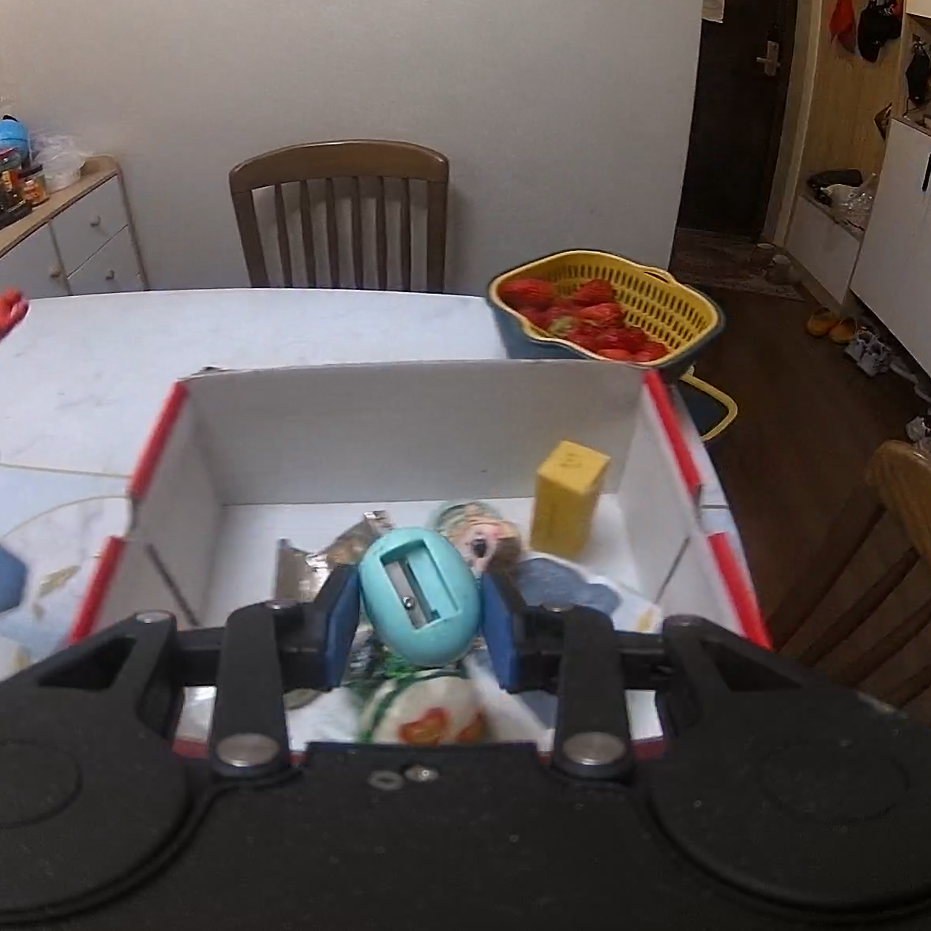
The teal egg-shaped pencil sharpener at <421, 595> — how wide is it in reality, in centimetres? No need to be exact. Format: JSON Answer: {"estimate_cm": 3}
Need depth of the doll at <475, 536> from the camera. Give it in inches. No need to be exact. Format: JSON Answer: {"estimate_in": 12}
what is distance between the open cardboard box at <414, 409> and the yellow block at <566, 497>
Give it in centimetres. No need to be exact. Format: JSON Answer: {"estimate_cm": 10}
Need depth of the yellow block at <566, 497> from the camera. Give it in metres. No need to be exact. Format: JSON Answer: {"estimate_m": 0.31}
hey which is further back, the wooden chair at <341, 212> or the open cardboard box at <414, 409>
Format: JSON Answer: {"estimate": "wooden chair"}
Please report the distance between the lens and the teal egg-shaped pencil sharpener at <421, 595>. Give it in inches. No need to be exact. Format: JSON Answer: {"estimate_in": 5}
